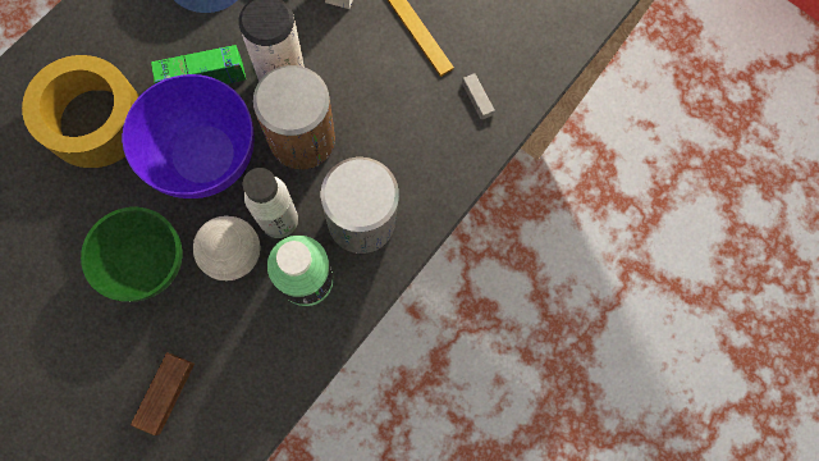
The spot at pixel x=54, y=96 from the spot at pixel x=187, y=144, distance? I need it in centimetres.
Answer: 15
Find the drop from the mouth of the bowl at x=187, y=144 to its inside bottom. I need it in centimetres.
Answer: 6
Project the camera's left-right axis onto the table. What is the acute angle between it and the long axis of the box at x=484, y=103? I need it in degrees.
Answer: 64
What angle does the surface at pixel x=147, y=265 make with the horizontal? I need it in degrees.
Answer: 0
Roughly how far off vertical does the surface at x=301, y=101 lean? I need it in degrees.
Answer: 90
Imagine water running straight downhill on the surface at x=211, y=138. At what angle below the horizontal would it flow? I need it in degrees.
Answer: 0
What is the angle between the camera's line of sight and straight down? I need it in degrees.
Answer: 14
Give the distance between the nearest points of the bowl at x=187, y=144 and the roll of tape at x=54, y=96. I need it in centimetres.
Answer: 1
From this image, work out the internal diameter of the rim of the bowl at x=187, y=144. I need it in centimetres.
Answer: 13
